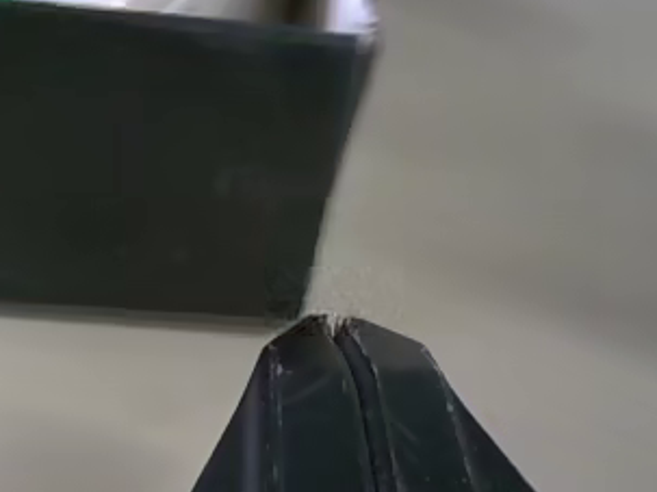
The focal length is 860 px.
how far away is pixel 478,490 from the camera in this shot
Answer:
6.7 centimetres
Can you tell how far pixel 191,232 is from the camera?
Answer:
14.3 centimetres
What's the range from the camera to pixel 272,354?
Answer:
8.4 centimetres
Pixel 356,347 is how far from the camera?
Answer:
8.1 centimetres
